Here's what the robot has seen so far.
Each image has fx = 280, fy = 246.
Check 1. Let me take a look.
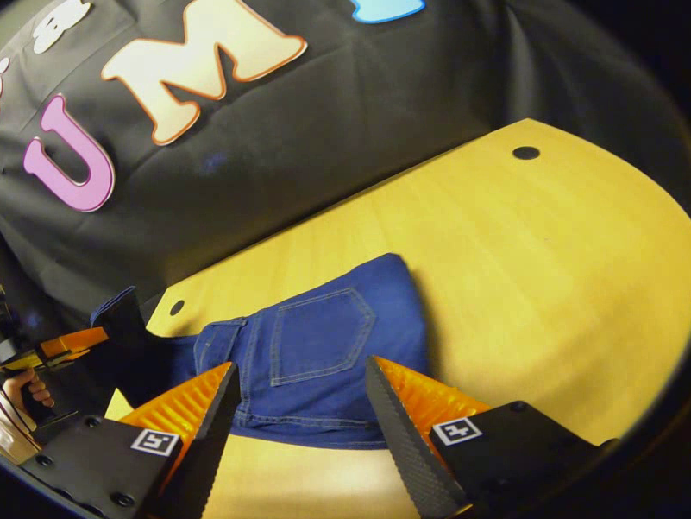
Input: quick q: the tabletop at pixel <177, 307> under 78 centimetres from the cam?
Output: yes
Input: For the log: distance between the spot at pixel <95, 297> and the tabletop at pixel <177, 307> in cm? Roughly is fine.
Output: roughly 41 centimetres
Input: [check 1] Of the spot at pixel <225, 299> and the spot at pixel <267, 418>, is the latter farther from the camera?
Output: no
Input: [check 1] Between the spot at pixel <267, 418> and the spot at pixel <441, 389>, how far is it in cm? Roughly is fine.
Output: Somewhere around 23 centimetres.
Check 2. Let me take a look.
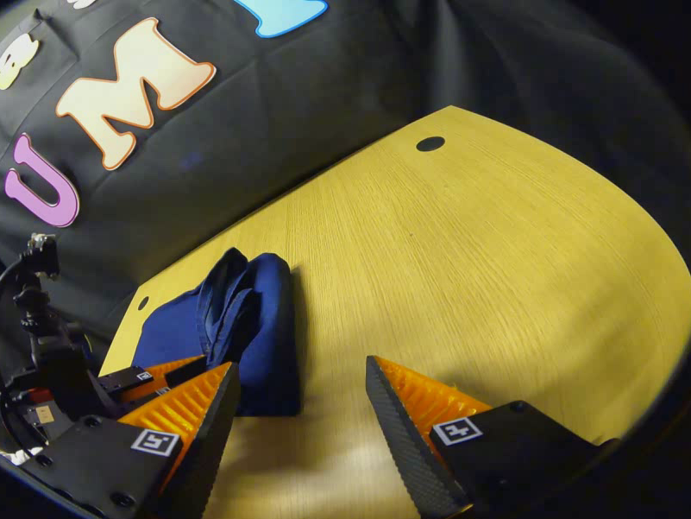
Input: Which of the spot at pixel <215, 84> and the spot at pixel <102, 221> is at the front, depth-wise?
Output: The spot at pixel <215, 84> is closest.
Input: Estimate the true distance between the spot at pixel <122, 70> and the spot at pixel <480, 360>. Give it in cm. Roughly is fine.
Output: I get 80 centimetres.
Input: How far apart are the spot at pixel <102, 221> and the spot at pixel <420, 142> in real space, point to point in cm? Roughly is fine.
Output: Roughly 82 centimetres.
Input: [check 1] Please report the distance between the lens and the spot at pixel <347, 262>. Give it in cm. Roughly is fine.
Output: The camera is 45 centimetres from the spot at pixel <347, 262>.
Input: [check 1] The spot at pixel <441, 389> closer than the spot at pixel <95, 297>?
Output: yes
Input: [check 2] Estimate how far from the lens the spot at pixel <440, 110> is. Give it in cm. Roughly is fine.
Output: 53 centimetres from the camera.
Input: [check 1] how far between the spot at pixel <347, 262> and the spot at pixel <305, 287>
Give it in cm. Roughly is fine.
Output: Somewhere around 8 centimetres.
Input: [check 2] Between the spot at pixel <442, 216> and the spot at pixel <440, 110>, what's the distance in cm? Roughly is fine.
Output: The distance is about 39 centimetres.
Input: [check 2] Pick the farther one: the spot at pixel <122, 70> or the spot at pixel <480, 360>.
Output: The spot at pixel <122, 70> is deeper.
